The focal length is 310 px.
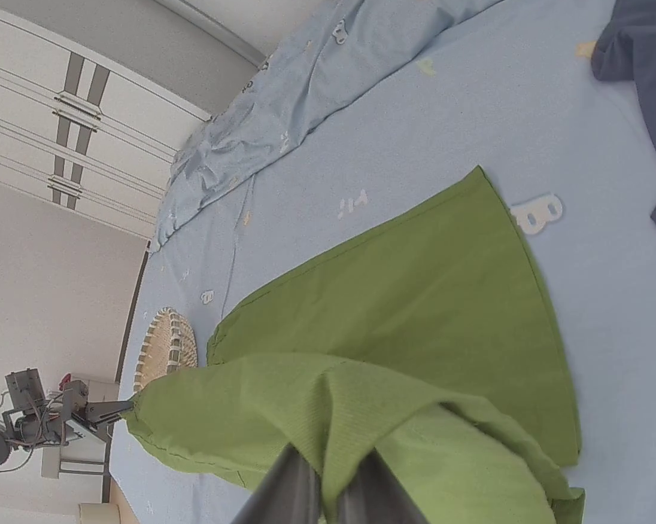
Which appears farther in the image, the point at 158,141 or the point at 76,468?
the point at 76,468

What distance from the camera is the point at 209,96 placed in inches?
48.15

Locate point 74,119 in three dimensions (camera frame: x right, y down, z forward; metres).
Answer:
(-1.207, -0.705, 1.157)

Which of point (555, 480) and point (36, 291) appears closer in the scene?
point (555, 480)

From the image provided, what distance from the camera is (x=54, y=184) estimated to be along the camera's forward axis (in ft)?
5.33

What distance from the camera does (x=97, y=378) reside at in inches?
106.40

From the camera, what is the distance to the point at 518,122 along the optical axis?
0.27 metres

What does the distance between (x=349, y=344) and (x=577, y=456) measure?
22.6 centimetres

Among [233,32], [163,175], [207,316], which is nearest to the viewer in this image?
[207,316]

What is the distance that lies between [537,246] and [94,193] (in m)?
2.34

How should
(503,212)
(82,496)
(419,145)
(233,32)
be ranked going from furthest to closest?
1. (82,496)
2. (233,32)
3. (419,145)
4. (503,212)

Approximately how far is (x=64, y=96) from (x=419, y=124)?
155.7cm

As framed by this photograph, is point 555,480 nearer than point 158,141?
Yes

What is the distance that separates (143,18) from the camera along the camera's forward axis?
1.04 meters

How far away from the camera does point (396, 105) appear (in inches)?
16.39

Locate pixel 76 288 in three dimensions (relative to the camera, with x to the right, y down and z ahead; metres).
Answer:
(-2.602, 0.238, 2.650)

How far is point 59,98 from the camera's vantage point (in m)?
1.04

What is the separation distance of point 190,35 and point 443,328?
166.4 centimetres

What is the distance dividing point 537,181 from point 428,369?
7.61 inches

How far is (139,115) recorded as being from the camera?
1191mm

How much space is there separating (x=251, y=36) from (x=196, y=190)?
1030 mm

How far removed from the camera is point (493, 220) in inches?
10.27

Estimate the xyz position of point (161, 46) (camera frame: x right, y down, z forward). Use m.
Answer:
(-0.708, -0.945, 1.093)
